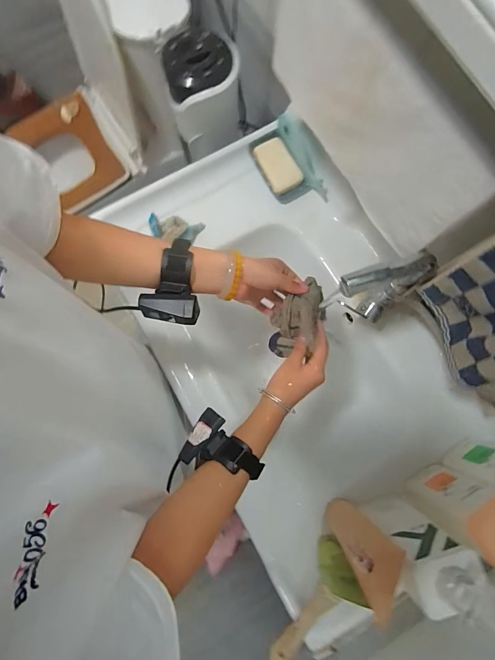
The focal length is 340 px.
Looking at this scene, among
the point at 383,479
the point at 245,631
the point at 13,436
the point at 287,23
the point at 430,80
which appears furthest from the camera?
the point at 245,631

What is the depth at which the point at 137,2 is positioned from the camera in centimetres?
80.3

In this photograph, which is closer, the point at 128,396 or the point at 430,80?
the point at 430,80

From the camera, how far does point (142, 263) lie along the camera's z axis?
41.3 centimetres

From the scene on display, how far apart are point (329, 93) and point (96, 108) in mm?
996

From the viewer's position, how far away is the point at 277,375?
46.2cm

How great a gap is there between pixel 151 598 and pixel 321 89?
1.882ft

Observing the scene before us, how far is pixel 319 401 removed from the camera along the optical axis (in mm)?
684

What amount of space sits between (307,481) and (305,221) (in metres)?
0.482

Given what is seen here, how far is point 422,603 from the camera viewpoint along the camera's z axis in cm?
36.4

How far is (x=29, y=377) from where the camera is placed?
248mm

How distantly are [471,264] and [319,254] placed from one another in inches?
12.57

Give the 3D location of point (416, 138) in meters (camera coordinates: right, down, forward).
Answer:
(0.170, -0.193, 0.341)

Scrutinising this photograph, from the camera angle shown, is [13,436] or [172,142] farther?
[172,142]

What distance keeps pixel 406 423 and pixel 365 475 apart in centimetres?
11.9

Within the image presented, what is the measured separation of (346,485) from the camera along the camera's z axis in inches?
23.33

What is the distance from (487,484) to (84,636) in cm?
46.5

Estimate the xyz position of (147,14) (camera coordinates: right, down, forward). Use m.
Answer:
(-0.237, -0.752, 0.817)

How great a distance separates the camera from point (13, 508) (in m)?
0.192

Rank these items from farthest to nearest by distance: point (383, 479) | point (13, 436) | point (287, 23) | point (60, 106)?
point (60, 106), point (383, 479), point (287, 23), point (13, 436)

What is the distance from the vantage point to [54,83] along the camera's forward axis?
1.441 metres

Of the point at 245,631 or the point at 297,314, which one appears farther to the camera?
the point at 245,631

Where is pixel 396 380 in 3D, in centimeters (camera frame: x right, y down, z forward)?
(27.8, 9.5, 63.7)
